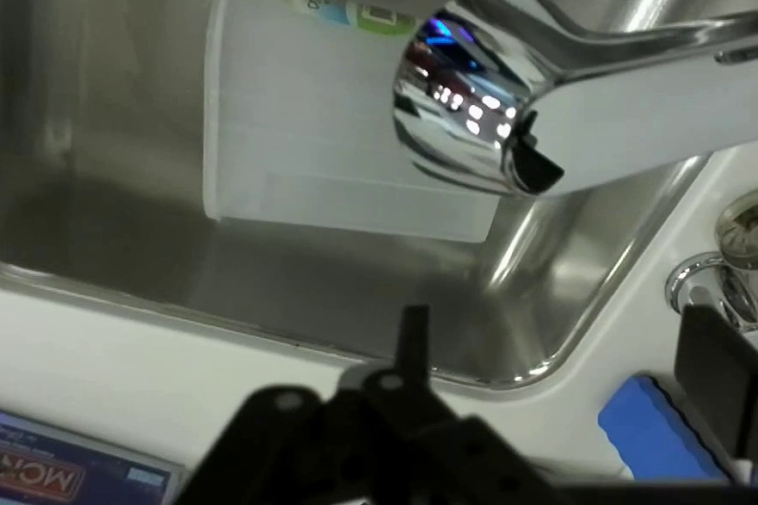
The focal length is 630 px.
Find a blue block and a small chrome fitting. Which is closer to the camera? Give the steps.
Blue block: pixel (653, 431), depth ≈ 46.0 cm
Small chrome fitting: pixel (717, 292), depth ≈ 40.3 cm
Depths: 40.3 < 46.0
Closer: small chrome fitting
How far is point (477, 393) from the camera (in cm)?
50.8
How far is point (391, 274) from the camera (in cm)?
56.9
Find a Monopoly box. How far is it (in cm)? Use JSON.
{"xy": [10, 465], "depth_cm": 44.0}
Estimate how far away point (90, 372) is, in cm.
45.8
